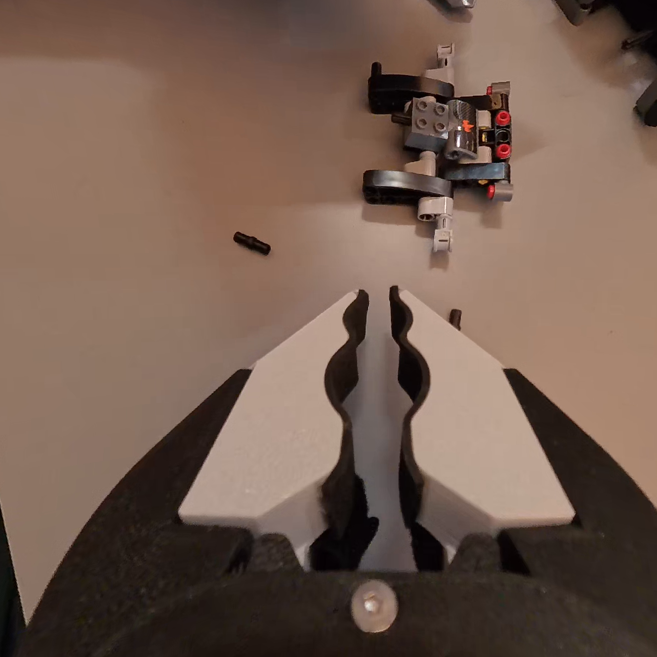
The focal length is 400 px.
[request] Work out how far the point at 64,320 is from the camera's viewpoint. [millimeters]
[reply] 190 millimetres
[request] How much distance separates the camera from the point at 600,209 in millimeters?
[reply] 169 millimetres
[request] What is the distance between the camera and the point at 333,129 in millimeters?
[reply] 193 millimetres
[request] Can you tell if the point at 447,266 is more than 83 millimetres away from the camera? Write 1 for yes and 0 for no.
[reply] 1
[request] Check whether the distance from the camera to the point at 259,529 is below 89 millimetres. Write 1 for yes and 0 for no.
[reply] 1
[request] Please tell me the depth of the point at 357,101 as seen from the camera. [millimeters]
[reply] 194 millimetres
